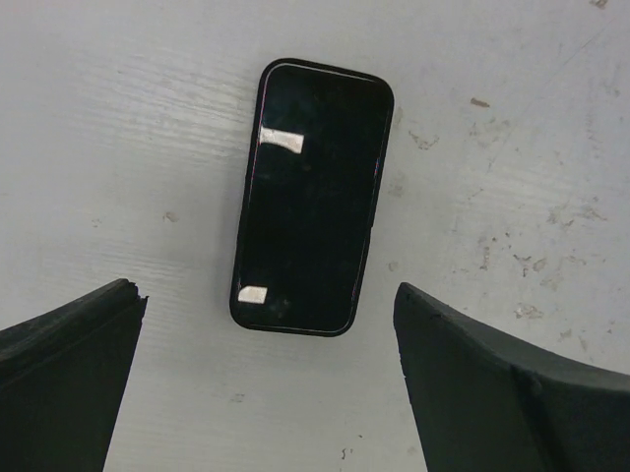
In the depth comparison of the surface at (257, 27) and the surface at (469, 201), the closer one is the surface at (257, 27).
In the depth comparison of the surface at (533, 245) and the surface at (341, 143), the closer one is the surface at (341, 143).
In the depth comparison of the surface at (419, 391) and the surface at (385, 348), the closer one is the surface at (419, 391).
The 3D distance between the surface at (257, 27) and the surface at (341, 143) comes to 3.1 inches.
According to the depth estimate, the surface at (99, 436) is 4.4 inches from the camera.
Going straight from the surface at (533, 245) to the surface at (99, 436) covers 10.6 inches.
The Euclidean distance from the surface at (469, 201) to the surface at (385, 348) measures 4.2 inches.
